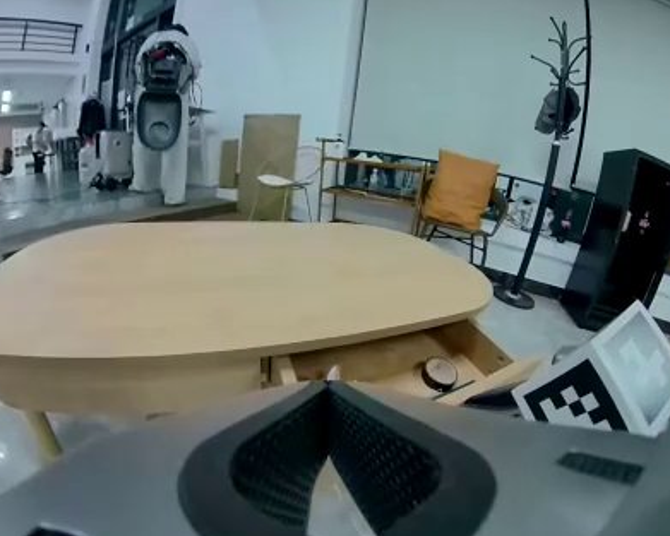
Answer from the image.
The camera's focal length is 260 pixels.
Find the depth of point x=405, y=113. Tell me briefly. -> Maybe 1.81 meters.
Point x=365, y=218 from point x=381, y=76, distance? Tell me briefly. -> About 1.19 meters.
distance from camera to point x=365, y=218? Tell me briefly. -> Around 2.05 meters.
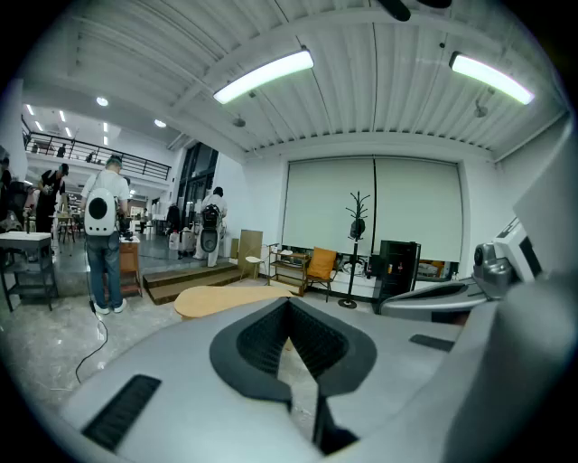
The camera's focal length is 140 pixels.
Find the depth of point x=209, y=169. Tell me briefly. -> Maybe 4.36 meters.
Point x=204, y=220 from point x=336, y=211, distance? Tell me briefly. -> About 2.48 meters.
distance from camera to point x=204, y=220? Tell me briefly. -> Around 2.31 meters.
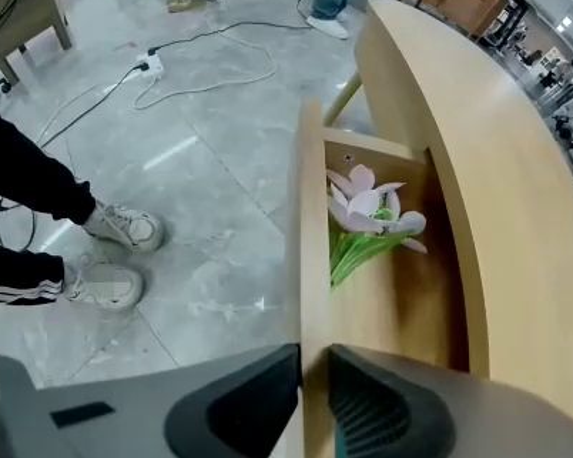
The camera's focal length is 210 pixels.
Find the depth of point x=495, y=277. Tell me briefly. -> Maybe 0.09 meters.
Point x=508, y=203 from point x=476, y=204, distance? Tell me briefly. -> About 0.05 meters.
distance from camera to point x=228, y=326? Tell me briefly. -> Around 0.49 meters.
